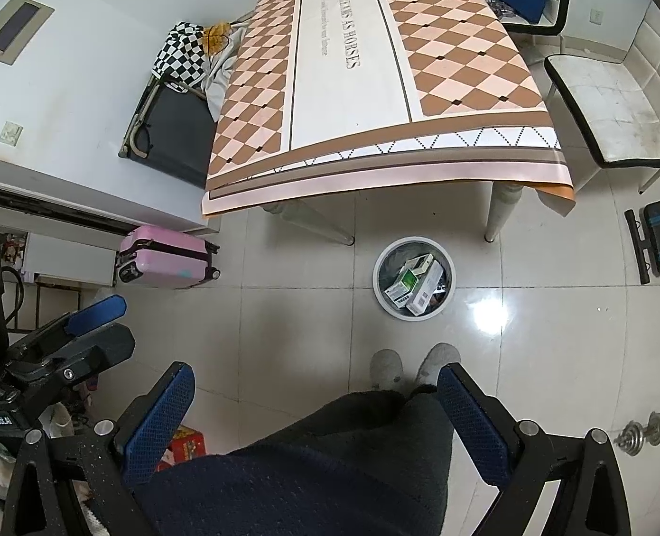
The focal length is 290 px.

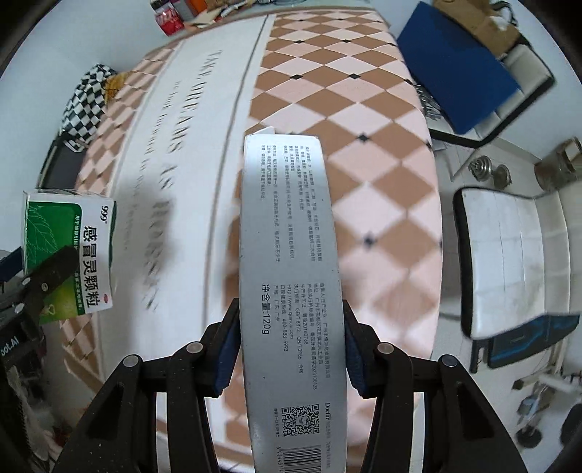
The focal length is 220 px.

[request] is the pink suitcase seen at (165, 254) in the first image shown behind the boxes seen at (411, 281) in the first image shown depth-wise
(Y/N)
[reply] Y
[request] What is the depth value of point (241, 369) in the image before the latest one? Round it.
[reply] The depth is 131 centimeters.
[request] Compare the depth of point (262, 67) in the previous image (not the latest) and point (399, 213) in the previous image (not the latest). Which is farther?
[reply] The farther one is point (399, 213) in the previous image (not the latest).
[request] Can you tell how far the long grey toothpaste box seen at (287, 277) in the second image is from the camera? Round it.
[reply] Maybe 10 centimeters.
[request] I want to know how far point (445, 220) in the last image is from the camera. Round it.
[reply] About 85 centimeters.
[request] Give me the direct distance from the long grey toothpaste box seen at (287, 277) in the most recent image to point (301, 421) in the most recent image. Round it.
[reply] Estimated: 7 centimeters.
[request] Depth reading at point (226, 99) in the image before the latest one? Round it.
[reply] Looks like 62 centimeters.
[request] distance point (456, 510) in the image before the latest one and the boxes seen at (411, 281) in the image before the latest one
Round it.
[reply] approx 99 centimeters
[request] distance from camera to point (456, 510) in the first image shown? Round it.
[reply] Depth: 80 centimeters.
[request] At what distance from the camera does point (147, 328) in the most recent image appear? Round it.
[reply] 23 centimeters or so.
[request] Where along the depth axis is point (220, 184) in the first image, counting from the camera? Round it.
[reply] The camera is 56 centimeters from point (220, 184) in the first image.
